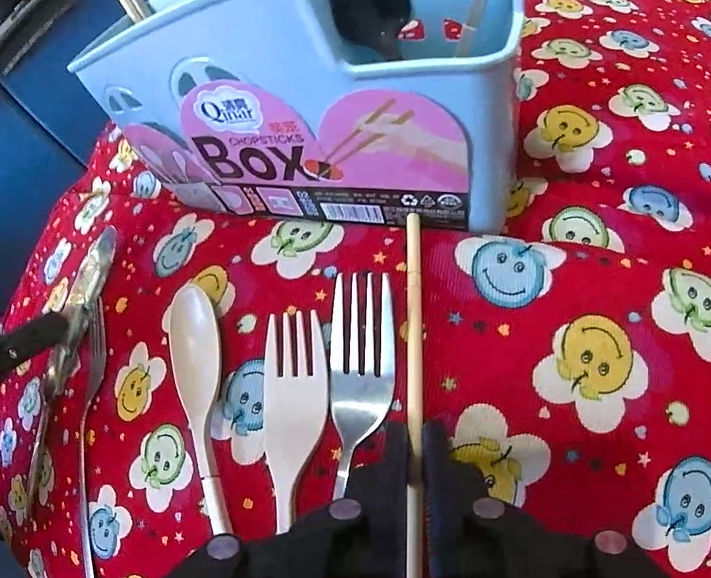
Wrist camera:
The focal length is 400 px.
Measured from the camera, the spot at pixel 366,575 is 60 mm away.
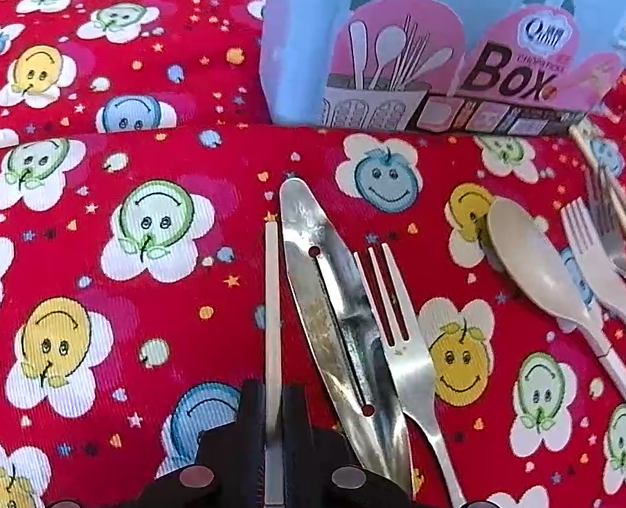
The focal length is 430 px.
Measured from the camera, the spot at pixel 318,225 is 144 mm away.
